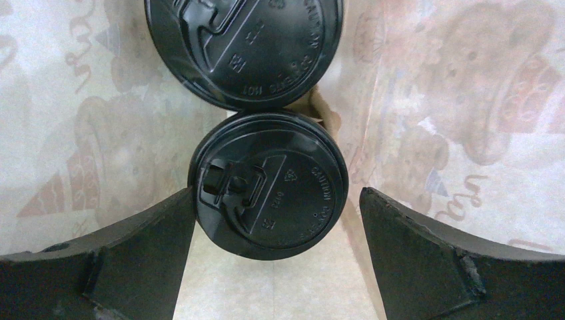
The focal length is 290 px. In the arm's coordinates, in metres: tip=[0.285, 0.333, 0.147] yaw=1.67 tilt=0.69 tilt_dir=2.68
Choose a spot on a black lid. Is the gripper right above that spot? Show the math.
Black lid: pixel (267, 176)
Where the gripper would land: (278, 193)
Error right in the image: about -0.007 m
Error up in the image: about 0.012 m
Image right, in the arm's axes = (cos(yaw), sin(yaw)) = (cos(1.67), sin(1.67)) = (-0.099, 0.995)
Image up, in the arm's axes = (-sin(yaw), cos(yaw)) = (-0.995, -0.099)
Move = error right * image right + error up * image up = -0.007 * (-0.099, 0.995) + 0.012 * (-0.995, -0.099) = (-0.011, -0.008) m
Target = tip + move = (0.285, 0.333) + (-0.011, -0.008) = (0.274, 0.325) m
Distance to move = sqrt((-0.011)^2 + (-0.008)^2) = 0.014 m
Lined up (within 0.02 m)? 0.014 < 0.02, so yes
